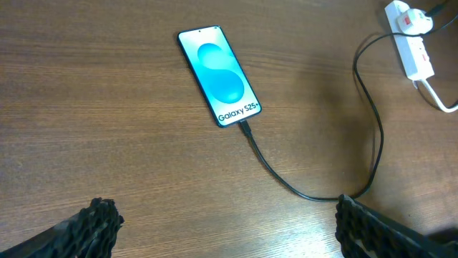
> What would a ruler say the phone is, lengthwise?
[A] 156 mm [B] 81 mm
[A]
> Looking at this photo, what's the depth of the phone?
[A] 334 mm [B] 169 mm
[A]
